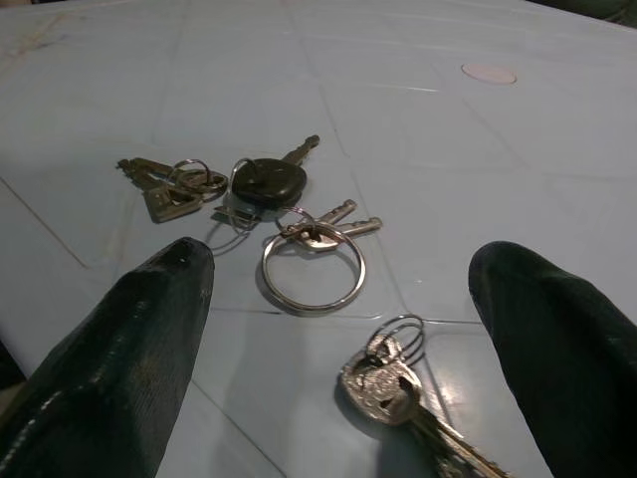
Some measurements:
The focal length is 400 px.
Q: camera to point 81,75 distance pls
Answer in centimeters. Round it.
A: approximately 28 centimeters
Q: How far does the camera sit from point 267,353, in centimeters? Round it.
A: approximately 14 centimeters
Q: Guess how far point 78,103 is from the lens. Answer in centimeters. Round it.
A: approximately 25 centimeters
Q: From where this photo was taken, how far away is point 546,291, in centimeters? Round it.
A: approximately 8 centimeters
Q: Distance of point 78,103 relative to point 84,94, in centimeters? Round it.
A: approximately 1 centimeter
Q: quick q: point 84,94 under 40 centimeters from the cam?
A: yes
